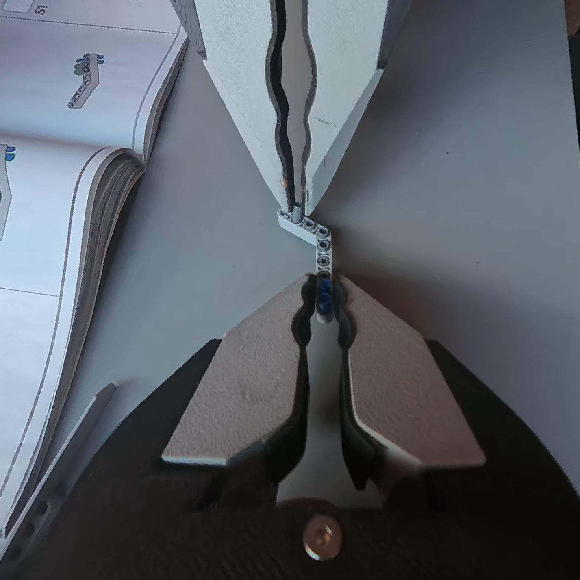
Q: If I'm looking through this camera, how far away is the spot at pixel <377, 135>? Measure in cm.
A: 18.7 centimetres
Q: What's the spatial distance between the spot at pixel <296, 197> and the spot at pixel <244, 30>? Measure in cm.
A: 7.4 centimetres
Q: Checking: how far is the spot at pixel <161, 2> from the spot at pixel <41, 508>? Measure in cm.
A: 28.7 centimetres
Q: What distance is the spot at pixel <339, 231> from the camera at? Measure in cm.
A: 16.9 centimetres
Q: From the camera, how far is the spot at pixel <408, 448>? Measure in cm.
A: 6.2 centimetres
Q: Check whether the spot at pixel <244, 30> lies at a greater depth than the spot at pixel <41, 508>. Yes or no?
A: no
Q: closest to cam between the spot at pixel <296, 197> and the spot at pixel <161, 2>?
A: the spot at pixel <296, 197>
